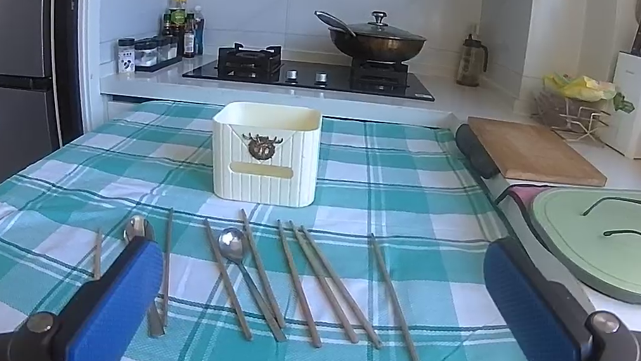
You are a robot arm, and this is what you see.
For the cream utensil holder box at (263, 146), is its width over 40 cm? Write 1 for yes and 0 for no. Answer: 0
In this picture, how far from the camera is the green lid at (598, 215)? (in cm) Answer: The camera is 44.3 cm from the green lid at (598, 215).
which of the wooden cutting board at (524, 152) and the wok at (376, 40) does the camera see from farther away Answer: I'd go with the wok.
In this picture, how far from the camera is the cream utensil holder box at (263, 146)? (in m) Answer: That's 0.562 m.
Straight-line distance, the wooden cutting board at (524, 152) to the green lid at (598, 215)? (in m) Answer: Best guess: 0.239 m.
